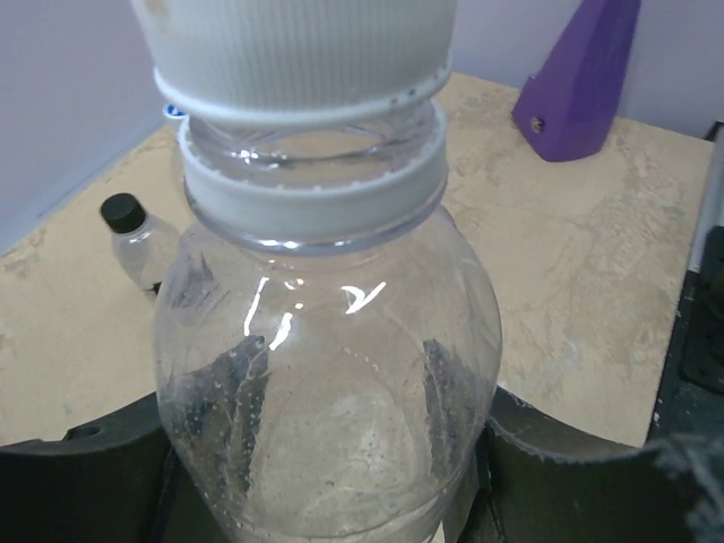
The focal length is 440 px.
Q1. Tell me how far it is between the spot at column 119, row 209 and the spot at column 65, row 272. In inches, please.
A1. Estimated: 9.2 in.

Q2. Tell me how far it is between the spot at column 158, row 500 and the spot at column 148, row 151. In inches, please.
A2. Estimated: 25.6 in.

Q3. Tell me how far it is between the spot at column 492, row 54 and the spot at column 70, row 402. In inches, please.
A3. Estimated: 27.7 in.

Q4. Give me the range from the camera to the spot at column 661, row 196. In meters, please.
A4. It's roughly 0.522 m from the lens.

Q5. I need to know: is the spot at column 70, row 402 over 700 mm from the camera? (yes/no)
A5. No

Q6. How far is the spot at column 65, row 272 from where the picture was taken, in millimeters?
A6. 505 mm, roughly.

